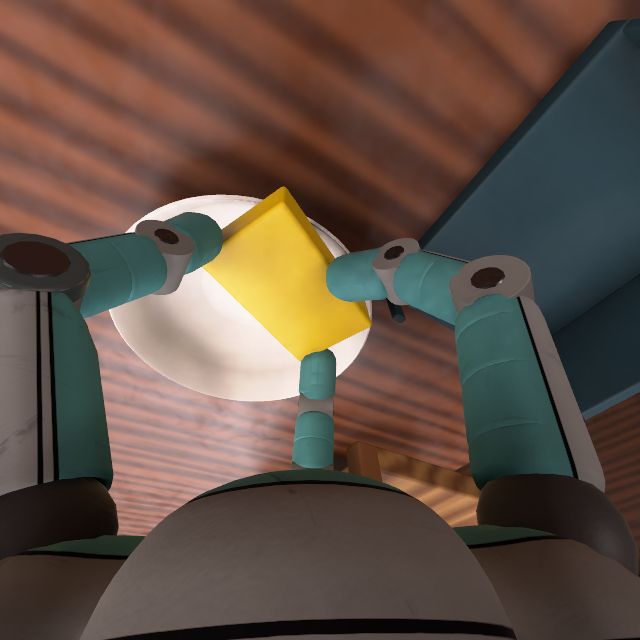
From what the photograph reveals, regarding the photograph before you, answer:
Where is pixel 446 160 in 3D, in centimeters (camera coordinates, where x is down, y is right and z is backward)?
(-10.5, 8.3, -21.4)

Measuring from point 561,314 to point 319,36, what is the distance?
0.28 metres

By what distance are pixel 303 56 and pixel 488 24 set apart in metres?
0.10

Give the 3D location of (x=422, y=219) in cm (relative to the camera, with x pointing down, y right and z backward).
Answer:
(-7.4, 7.6, -23.9)

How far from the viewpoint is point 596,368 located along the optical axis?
0.844 ft

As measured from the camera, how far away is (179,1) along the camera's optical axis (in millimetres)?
162

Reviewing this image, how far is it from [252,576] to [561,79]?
266 millimetres

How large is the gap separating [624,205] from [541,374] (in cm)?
24.0

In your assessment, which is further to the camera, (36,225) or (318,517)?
(36,225)

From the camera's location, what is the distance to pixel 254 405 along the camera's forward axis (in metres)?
0.38

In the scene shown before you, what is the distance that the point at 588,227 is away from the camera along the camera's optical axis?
23.1 cm

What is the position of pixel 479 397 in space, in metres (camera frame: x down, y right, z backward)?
(0.017, 0.036, -0.072)

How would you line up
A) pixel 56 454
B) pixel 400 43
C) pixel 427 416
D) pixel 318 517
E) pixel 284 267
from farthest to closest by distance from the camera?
1. pixel 427 416
2. pixel 400 43
3. pixel 284 267
4. pixel 56 454
5. pixel 318 517

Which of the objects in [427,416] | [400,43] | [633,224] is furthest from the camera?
[427,416]

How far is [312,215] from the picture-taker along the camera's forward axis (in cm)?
23.4

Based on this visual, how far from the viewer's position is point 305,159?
0.21 m

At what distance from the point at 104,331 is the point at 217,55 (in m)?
0.24

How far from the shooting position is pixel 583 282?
26.2 centimetres

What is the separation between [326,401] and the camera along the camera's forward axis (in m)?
0.18

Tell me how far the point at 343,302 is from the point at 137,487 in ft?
1.69

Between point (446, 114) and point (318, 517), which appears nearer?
point (318, 517)

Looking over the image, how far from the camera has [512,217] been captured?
225 millimetres

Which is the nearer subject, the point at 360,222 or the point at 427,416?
the point at 360,222
